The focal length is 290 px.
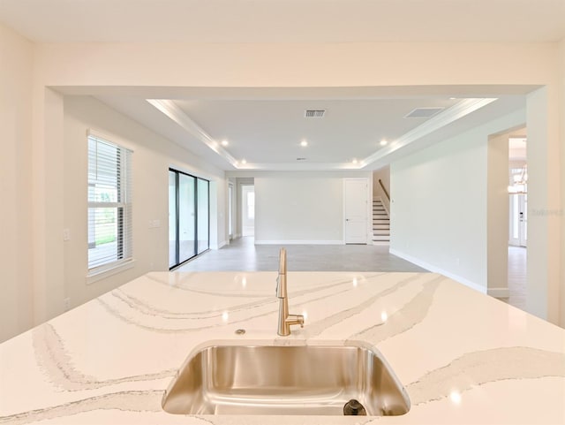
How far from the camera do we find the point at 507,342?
3.13ft

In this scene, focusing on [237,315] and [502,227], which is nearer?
[237,315]

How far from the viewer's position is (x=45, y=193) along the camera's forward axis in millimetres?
2482

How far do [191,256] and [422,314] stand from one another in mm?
6535

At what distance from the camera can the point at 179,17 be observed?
2137mm

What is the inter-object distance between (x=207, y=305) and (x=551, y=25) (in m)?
3.17

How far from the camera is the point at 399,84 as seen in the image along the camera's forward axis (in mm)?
2482

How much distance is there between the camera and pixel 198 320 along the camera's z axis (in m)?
1.15

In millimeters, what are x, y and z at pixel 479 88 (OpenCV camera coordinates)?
(1710, -1071, 2521)

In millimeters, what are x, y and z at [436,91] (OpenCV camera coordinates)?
(1380, -1083, 2605)

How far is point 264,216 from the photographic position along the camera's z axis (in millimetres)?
10039

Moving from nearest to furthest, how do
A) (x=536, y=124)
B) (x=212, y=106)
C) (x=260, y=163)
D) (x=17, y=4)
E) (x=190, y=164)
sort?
1. (x=17, y=4)
2. (x=536, y=124)
3. (x=212, y=106)
4. (x=190, y=164)
5. (x=260, y=163)

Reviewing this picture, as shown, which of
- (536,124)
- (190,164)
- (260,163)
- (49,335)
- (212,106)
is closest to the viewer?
(49,335)

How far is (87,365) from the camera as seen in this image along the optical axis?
82 centimetres

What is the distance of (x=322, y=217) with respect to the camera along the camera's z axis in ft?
32.4

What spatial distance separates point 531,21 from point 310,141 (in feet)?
14.0

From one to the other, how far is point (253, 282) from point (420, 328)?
0.93m

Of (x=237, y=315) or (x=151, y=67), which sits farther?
(x=151, y=67)

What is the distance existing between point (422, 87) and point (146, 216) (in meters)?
4.00

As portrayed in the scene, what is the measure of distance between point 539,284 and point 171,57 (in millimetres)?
3768

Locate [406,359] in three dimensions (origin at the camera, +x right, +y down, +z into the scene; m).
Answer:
(0.36, 0.43, 0.85)

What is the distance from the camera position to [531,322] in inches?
43.7
